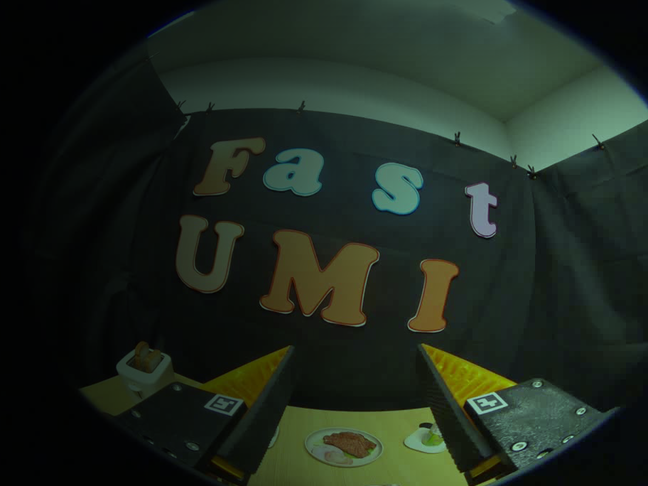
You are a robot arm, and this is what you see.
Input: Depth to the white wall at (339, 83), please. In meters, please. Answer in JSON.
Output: {"result_m": 1.389}
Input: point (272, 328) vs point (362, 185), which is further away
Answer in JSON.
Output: {"result": "point (362, 185)"}
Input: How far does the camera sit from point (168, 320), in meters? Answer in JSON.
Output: {"result_m": 0.724}
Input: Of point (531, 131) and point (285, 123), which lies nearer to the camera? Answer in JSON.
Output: {"result": "point (285, 123)"}
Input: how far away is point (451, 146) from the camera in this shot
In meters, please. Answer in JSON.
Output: {"result_m": 0.880}
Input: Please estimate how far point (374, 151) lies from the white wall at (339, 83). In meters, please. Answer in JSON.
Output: {"result_m": 1.121}
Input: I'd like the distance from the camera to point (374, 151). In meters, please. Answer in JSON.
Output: {"result_m": 0.867}
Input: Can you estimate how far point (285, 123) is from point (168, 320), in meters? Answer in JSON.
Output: {"result_m": 1.075}
